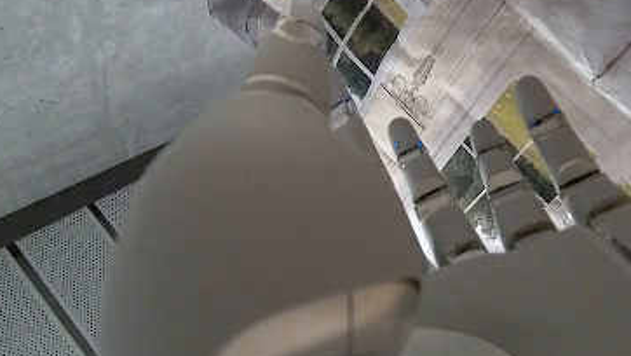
what depth is the surface at (x=197, y=7) at
Measure in cm. 111.4 centimeters
What distance is the surface at (x=46, y=290) from the camera at? Measure in cm. 119.5 centimeters
Can you tell how far the surface at (x=112, y=194) is from the camera? Measure in cm. 136.4 centimeters
What margin of depth does the surface at (x=168, y=34) have over the surface at (x=626, y=105)? Measure in cm. 70.7 centimeters
Determine the distance from the surface at (x=112, y=194) to the surface at (x=617, y=98). Measure in cm. 136.9 centimeters
Compute the depth of the surface at (x=347, y=47) in camera coordinates. Measure in cm. 67.7 centimeters
Quick one: depth of the surface at (x=617, y=98)? Measure in cm. 41.4 centimeters
